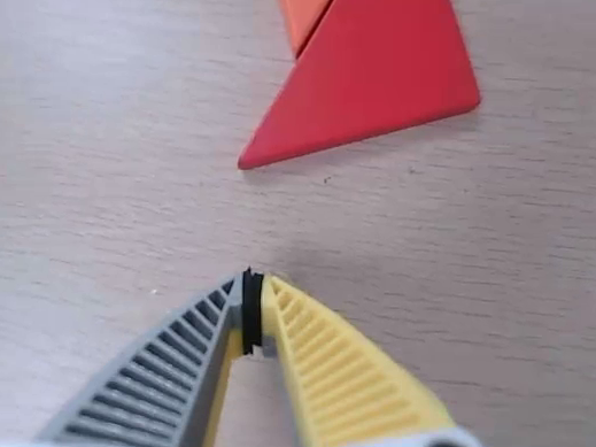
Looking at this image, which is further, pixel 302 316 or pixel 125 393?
pixel 302 316

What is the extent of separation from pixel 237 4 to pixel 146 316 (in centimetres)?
9.2

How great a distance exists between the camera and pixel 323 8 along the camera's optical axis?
0.474 feet

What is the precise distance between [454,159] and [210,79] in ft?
0.238

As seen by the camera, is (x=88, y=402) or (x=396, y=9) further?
(x=396, y=9)

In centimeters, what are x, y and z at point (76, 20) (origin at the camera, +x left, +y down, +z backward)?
(6.4, -5.8, -14.7)

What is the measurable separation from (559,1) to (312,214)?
0.310 ft

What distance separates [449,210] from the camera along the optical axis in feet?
0.486

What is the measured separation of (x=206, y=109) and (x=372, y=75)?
4.7 cm

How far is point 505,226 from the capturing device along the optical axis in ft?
0.488

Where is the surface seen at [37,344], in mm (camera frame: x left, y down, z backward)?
(71, 33, -141)

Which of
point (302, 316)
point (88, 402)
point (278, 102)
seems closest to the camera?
point (88, 402)

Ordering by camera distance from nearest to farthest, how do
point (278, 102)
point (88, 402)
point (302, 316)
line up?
point (88, 402) < point (302, 316) < point (278, 102)

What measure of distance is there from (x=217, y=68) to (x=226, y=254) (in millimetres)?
53

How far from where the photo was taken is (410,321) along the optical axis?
14.6 centimetres

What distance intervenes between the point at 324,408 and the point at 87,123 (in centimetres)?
10.4

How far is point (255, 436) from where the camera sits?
14.2 centimetres

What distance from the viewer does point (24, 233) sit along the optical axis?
14.2 centimetres

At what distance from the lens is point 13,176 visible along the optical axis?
5.63 inches

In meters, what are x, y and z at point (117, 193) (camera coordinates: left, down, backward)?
(0.050, -0.008, -0.144)

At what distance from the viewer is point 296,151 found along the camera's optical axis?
0.469 feet

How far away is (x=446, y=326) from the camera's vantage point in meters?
0.146

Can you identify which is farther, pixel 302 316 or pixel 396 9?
pixel 396 9
